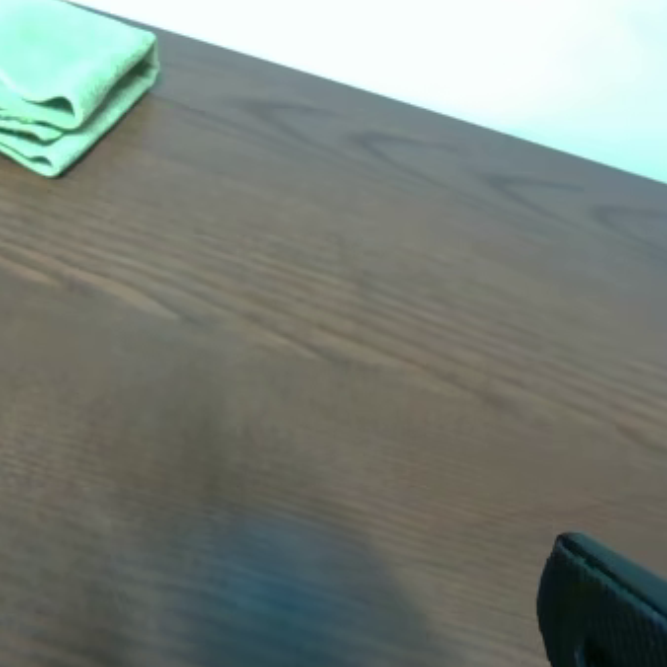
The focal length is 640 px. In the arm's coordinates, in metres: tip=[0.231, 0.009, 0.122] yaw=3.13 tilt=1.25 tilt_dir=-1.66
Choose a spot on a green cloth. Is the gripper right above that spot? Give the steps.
Green cloth: at (46, 72)
Where the gripper would land: below the picture
Offset right in the picture ≈ -0.100 m
Offset up in the picture ≈ 0.346 m
Picture right, in the arm's axes = (cos(yaw), sin(yaw)) = (cos(3.13), sin(3.13)) = (-1.000, 0.012)
Picture up, in the arm's axes = (-sin(yaw), cos(yaw)) = (-0.012, -1.000)
Move = offset right × picture right + offset up × picture up = -0.100 × (-1.000, 0.012) + 0.346 × (-0.012, -1.000) = (0.096, -0.347) m
New position = tip + move = (0.231, 0.009) + (0.096, -0.347) = (0.327, -0.338) m
Distance to move = √(0.096² + (-0.347)²) = 0.360 m
Lined up (within 0.02 m)? 0.360 ≥ 0.02, so no
